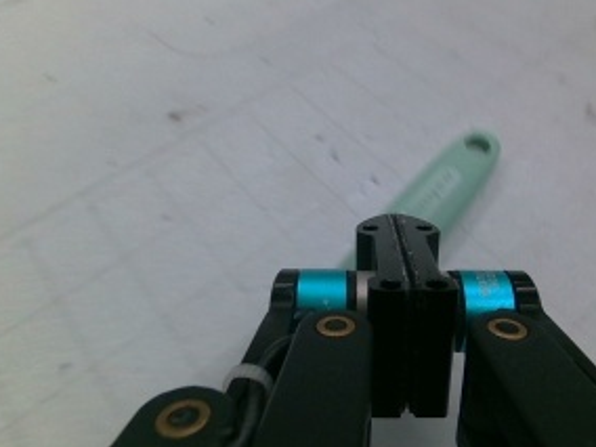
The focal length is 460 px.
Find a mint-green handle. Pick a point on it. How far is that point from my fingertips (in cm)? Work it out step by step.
Where the fingertips would meet: pixel (387, 263), depth ≈ 11.4 cm
Mint-green handle: pixel (435, 198), depth ≈ 13.5 cm
Forward = object depth - fingertip depth = 13.5 - 11.4 = 2.1 cm
Right of the fingertips ≈ 1.6 cm
Down from the fingertips ≈ -1.8 cm
Distance = √(forward² + right² + down²) = √(2.1² + 1.6² + (-1.8)²) = 3.2 cm
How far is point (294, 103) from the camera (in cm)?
16.2
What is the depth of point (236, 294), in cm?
12.0
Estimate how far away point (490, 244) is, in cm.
12.7
